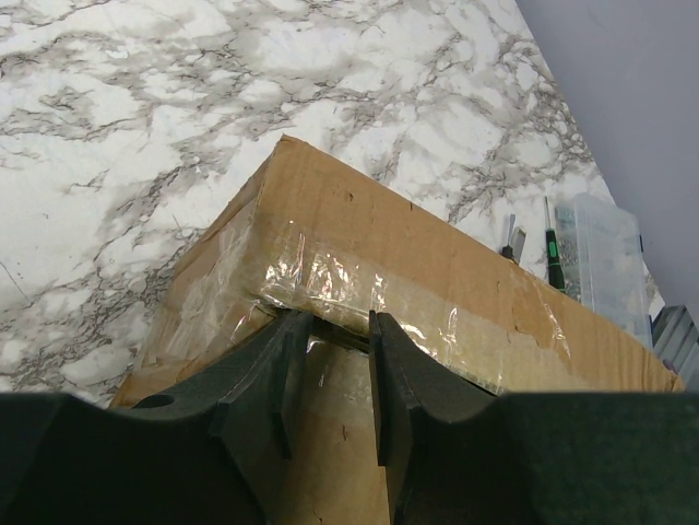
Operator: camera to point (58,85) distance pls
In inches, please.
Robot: 12.2
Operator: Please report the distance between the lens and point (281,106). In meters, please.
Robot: 0.404
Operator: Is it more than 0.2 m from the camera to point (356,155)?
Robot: yes
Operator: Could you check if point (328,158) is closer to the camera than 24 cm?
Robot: yes
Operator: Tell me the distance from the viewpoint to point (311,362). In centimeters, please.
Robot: 14.6
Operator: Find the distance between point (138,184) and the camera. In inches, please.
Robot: 12.8
